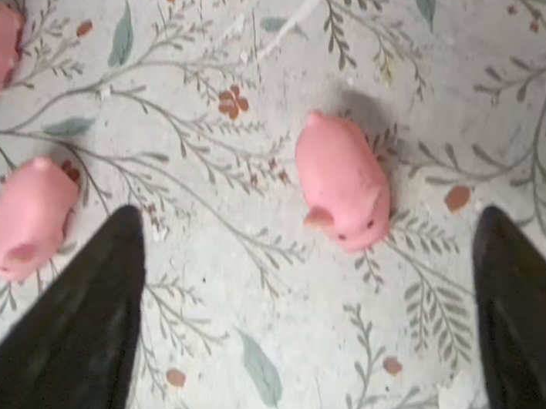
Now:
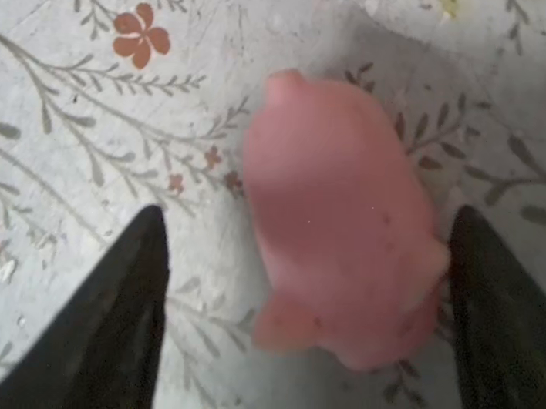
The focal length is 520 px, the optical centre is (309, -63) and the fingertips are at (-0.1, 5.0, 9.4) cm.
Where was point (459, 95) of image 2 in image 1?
[394, 123]
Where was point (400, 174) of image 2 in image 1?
[361, 154]
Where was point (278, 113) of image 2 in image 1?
[306, 130]
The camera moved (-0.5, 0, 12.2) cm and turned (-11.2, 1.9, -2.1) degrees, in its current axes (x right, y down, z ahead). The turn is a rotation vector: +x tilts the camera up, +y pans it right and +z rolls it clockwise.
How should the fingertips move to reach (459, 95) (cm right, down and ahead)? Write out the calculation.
In image 1: (394, 123)
Lens distortion: small
With the camera's turn undone = (394, 123) rotated by (11.2, -1.9, 2.1) degrees = (368, 16)
Disparity in x = 368 - 459 = -91 px
Pixels from centre = 368 - 309 = 59 px
Depth = (focal length × move right - pixels from centre × move ahead) / disparity = (520 × (-0.5) - 59 × 12.2) / (-91) = (-260 - 719.8) / (-91) = -979.8 / (-91) = 10.8 cm
Right of the camera ≈ 3.1 cm
Down from the camera ≈ 3.1 cm
Offset = (right, down, depth) - fingertips = (3.1, 3.1, 10.8) - (-0.1, 5.0, 9.4) = (3.2, -1.9, 1.4) cm
Is that point where the fingertips would close? no
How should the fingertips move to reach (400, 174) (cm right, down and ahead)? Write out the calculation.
In image 1: (361, 154)
Lens distortion: small, but non-square pixels can throw off triangulation
Depth ≈ 8.9 cm
Right of the camera ≈ 1.6 cm
Down from the camera ≈ 3.8 cm
Offset = (right, down, depth) - fingertips = (1.6, 3.8, 8.9) - (-0.1, 5.0, 9.4) = (1.7, -1.2, -0.5) cm
Is that point where the fingertips would close? maybe
